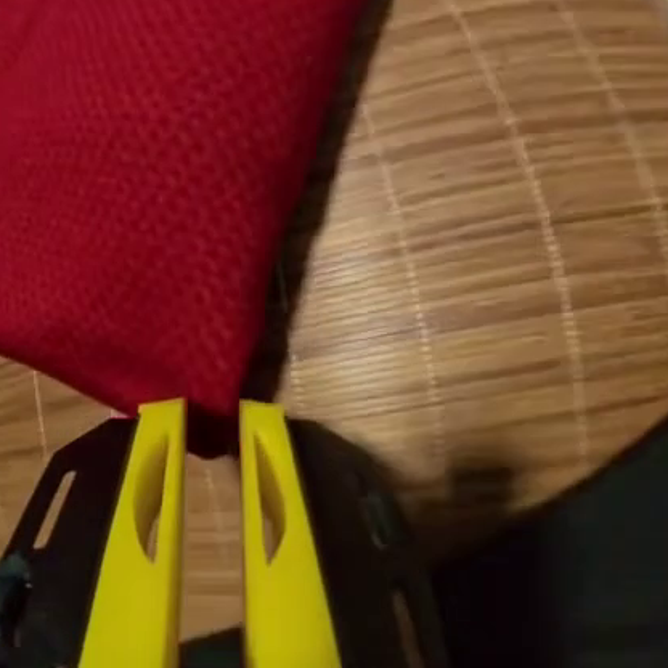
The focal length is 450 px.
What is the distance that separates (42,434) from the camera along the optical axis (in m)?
0.237

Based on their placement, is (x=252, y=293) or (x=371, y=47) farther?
(x=371, y=47)

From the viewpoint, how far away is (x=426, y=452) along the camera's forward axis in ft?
0.676

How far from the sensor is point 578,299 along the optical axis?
0.656 ft

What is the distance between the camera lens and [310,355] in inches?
8.71

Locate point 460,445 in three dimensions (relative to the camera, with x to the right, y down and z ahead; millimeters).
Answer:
(60, 49, 204)

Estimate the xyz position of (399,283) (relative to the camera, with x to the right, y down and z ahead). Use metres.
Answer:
(0.031, -0.024, 0.217)

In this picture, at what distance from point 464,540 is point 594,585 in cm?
7.4

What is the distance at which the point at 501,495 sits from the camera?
19.8cm

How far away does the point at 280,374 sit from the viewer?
0.730ft

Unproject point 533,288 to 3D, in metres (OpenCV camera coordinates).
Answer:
(0.093, -0.023, 0.204)

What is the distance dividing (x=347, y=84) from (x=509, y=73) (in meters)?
0.086

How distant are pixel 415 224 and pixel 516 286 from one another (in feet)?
0.181

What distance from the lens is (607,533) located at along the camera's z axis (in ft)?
0.608

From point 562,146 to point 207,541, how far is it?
27.6cm

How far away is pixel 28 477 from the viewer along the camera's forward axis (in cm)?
23.7

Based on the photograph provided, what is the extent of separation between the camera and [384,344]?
21.5cm

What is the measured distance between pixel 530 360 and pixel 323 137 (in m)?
0.149

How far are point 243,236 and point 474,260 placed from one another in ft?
0.351
